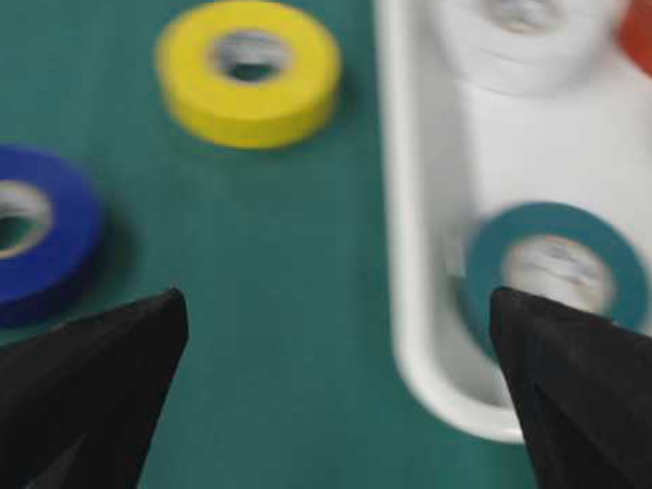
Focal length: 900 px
Question: Which one's nearer, the point at (x=509, y=159) or the point at (x=480, y=317)?
Answer: the point at (x=480, y=317)

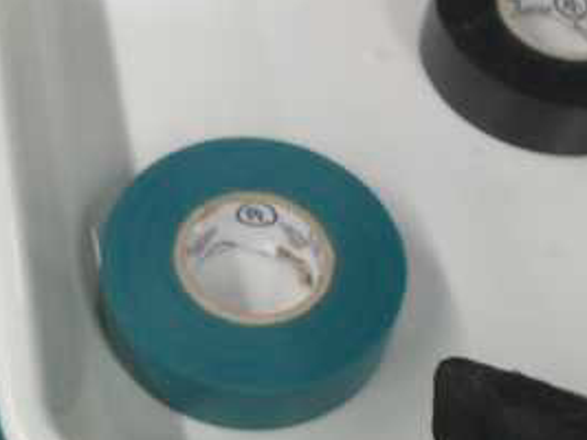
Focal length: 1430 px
Question: Which one's nearer, the point at (x=242, y=430) or the point at (x=146, y=42)?
Answer: the point at (x=242, y=430)

